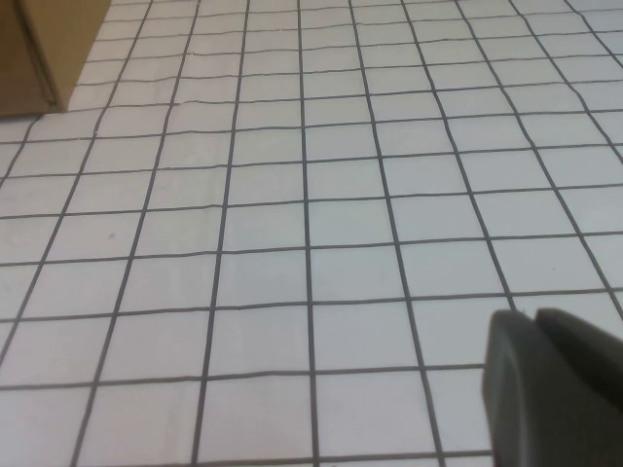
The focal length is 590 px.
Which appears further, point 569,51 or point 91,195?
point 569,51

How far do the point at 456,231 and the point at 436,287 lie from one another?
0.044 m

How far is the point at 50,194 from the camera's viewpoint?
363 mm

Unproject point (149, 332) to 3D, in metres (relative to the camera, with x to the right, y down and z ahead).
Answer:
(-0.073, 0.044, 0.280)

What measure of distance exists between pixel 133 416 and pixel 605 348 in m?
0.203

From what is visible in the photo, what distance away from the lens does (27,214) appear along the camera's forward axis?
34.9 cm

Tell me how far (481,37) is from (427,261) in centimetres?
26.4

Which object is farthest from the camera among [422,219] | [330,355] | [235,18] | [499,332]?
[235,18]

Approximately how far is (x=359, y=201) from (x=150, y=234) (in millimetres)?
121

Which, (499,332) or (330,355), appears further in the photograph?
(330,355)

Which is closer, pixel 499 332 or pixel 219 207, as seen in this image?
pixel 499 332

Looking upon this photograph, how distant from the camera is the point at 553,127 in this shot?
38.5 cm

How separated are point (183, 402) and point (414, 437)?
0.318 ft

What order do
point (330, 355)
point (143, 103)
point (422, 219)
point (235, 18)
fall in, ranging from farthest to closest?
point (235, 18) > point (143, 103) > point (422, 219) > point (330, 355)

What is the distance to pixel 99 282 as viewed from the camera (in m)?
0.306

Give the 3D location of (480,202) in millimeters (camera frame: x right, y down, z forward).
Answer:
(100, -21, 335)

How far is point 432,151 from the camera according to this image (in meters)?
0.373

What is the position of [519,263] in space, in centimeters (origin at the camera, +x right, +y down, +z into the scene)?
(10.9, 1.2, 30.0)

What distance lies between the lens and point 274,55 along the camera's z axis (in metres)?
0.480

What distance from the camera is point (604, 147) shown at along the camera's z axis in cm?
36.7

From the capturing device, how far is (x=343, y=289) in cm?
29.2

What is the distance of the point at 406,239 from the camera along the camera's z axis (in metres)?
0.316

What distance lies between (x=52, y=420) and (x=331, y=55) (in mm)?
343
